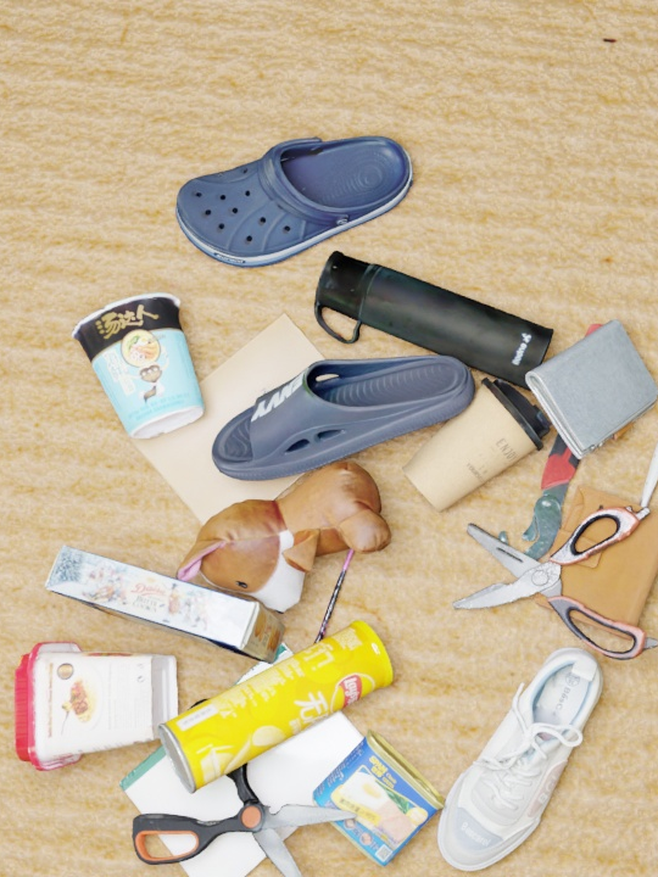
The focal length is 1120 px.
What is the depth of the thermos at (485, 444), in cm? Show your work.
Edges: (527, 397), (429, 504)
Actual span across the view ≈ 14.5 cm
Apparent span = sqrt((527 - 429)^2 + (504 - 397)^2) = 145 px
Distance from the camera = focal length * actual span / apparent span = 1120 * 14.5 / 145 = 112.0 cm
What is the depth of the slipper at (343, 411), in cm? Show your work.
Edges: (212, 457), (464, 364)
Actual span across the view ≈ 26.4 cm
Apparent span = sqrt((464 - 212)^2 + (457 - 364)^2) = 269 px
Distance from the camera = focal length * actual span / apparent span = 1120 * 26.4 / 269 = 109.9 cm
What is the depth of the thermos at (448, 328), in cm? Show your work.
Edges: (315, 290), (543, 361)
Actual span across the view ≈ 24.7 cm
Apparent span = sqrt((543 - 315)^2 + (361 - 290)^2) = 239 px
Distance from the camera = focal length * actual span / apparent span = 1120 * 24.7 / 239 = 115.7 cm
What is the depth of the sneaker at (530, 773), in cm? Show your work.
Edges: (594, 657), (451, 866)
Actual span across the view ≈ 24.2 cm
Apparent span = sqrt((594 - 451)^2 + (866 - 657)^2) = 253 px
Distance from the camera = focal length * actual span / apparent span = 1120 * 24.2 / 253 = 107.1 cm
